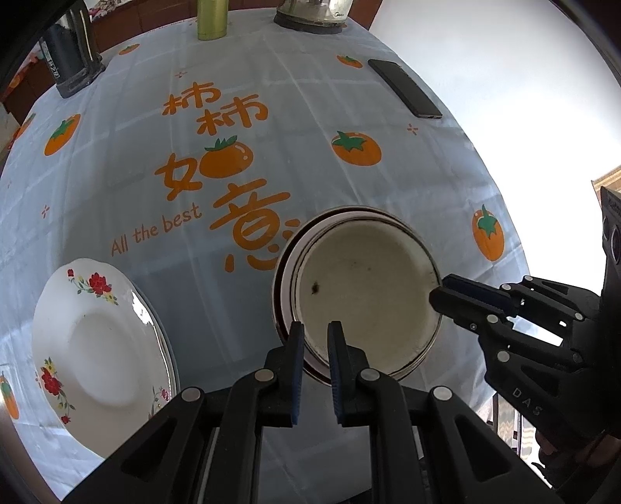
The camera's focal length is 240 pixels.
Q: In the actual world, point (401, 106) is how far from point (192, 396)? Measure in cm. Reply in plain English.
A: Around 42.0 centimetres.
Q: Looking at this photo, what's the depth of point (421, 402)? Measure in cm. Reply in plain English.
A: It's 6.7 centimetres away.
Q: Check whether the distance from the camera to point (308, 397) is below 10 centimetres. Write 1 for yes and 0 for no.
A: 0
Q: Assess if point (179, 92) is at a larger distance from the camera than point (401, 106). Write 1 for yes and 0 for no.
A: 0
Q: please estimate depth for point (412, 94)
Measure in cm. Reply in plain English.
A: I'd estimate 30.7 centimetres.
